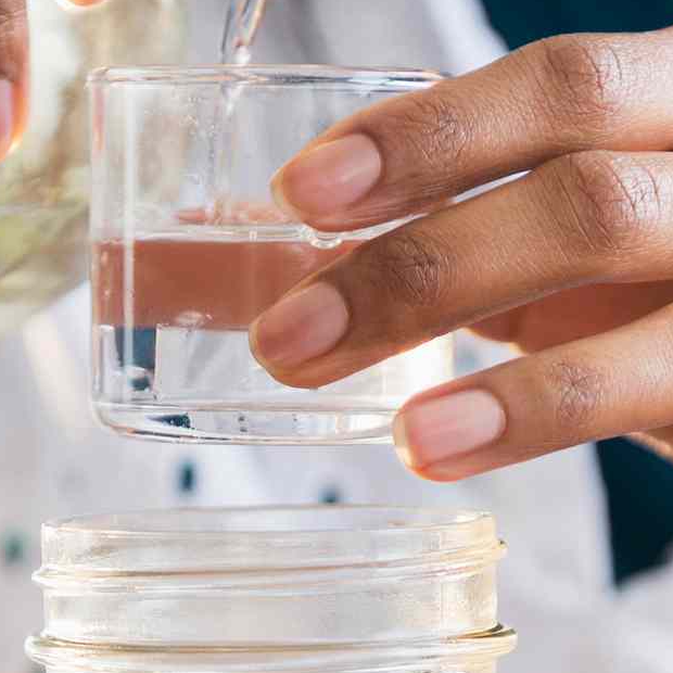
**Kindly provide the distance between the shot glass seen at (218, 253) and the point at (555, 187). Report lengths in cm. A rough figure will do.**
5 cm.

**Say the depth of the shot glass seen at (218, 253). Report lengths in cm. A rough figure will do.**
54 cm.

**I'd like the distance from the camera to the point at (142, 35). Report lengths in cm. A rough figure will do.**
63 cm.

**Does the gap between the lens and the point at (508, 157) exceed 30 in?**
No.

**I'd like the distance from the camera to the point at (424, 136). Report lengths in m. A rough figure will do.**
0.52 m.

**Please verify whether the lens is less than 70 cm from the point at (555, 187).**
Yes.

